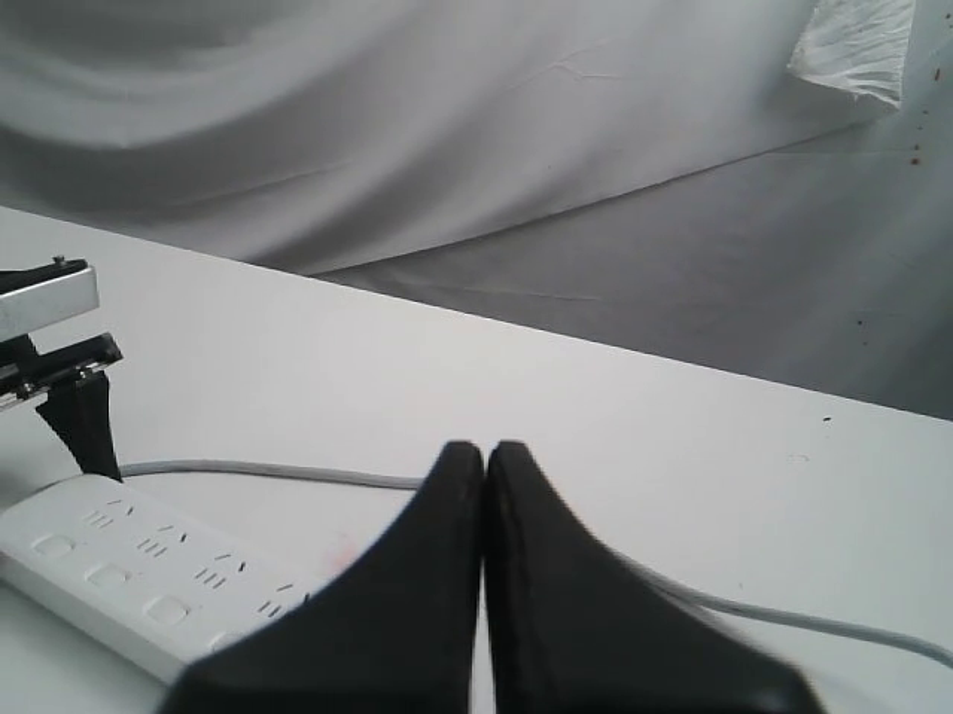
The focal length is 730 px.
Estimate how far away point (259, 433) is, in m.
0.542
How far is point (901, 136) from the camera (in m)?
1.026
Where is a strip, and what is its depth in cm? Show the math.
Pixel: (134, 573)
Edge pixels: (114, 650), (180, 514)
Apparent size = √((180 - 114)² + (650 - 514)²) = 151 px
Actual size ≈ 7.7 cm
Depth = focal length · actual size / apparent size = 730 · 7.7 / 151 = 37.2 cm
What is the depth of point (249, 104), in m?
1.314
